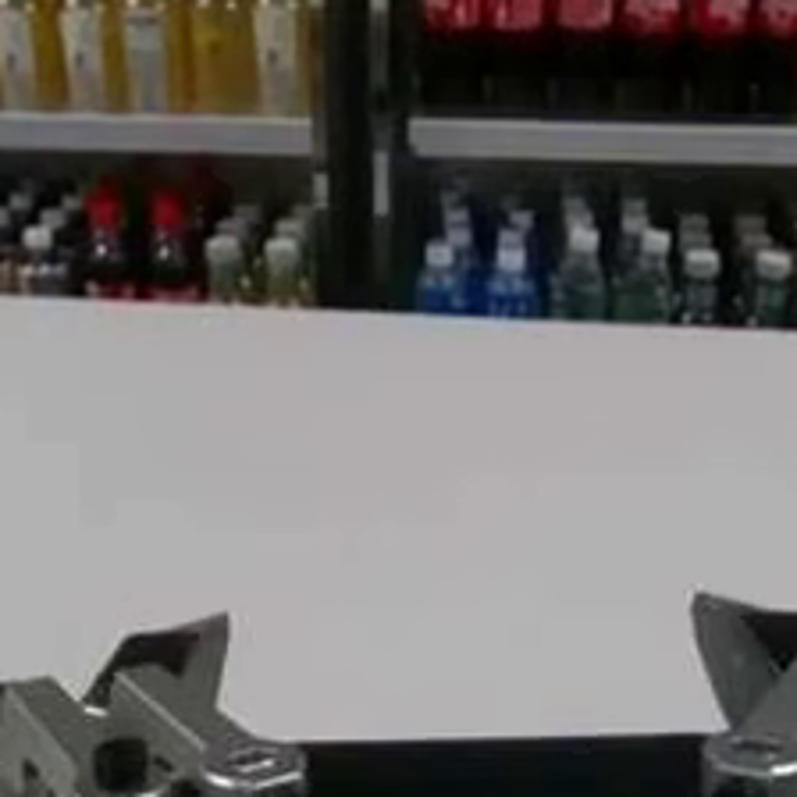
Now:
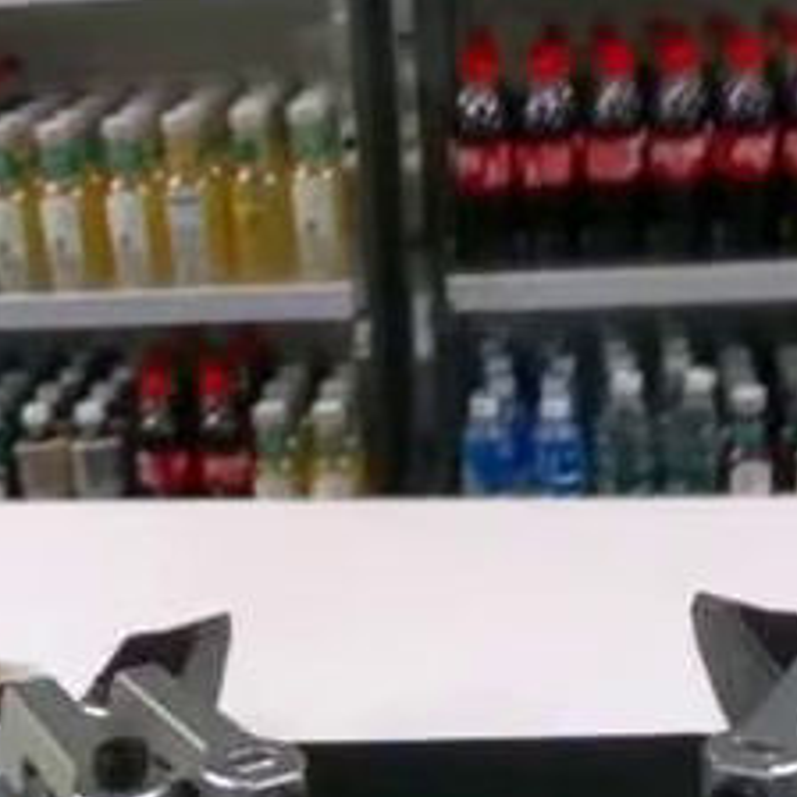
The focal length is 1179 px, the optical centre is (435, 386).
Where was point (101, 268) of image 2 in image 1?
[53, 89]
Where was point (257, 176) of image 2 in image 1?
[219, 0]
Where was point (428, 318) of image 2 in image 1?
[388, 174]
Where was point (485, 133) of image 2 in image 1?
out of view
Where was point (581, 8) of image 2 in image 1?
out of view
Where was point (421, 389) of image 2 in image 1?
[376, 232]
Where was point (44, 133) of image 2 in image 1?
out of view
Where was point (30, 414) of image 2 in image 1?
out of view
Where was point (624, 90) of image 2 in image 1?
out of view
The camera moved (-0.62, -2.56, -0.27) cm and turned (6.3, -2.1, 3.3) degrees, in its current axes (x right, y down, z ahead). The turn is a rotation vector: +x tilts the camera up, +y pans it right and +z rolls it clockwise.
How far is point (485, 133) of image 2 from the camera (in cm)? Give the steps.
Same point in image 1: out of view, so can't triangulate
Estimated depth ~ 127.8 cm
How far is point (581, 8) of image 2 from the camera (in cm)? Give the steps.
Same point in image 1: out of view, so can't triangulate
Estimated depth ~ 149.9 cm
